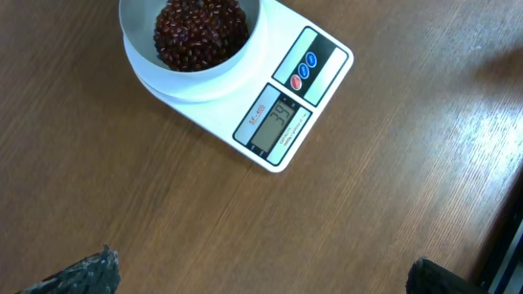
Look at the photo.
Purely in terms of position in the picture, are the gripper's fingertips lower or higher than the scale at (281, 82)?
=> In the picture, the gripper's fingertips appear lower than the scale at (281, 82).
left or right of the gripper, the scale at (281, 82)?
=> From the hand's current position, the scale at (281, 82) is to the right.
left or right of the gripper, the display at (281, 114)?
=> From the hand's current position, the display at (281, 114) is to the right.
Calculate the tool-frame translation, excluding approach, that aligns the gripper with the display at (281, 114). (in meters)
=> Aligning the claw with the display at (281, 114) in the gripper's own frame takes 0.014 meters to the right and 0.022 meters down.
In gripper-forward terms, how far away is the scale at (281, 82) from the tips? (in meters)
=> The forward offset of the scale at (281, 82) from the gripper's fingertips along the gripper's pointing direction is 0.250 meters.
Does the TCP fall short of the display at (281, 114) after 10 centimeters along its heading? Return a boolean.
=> True
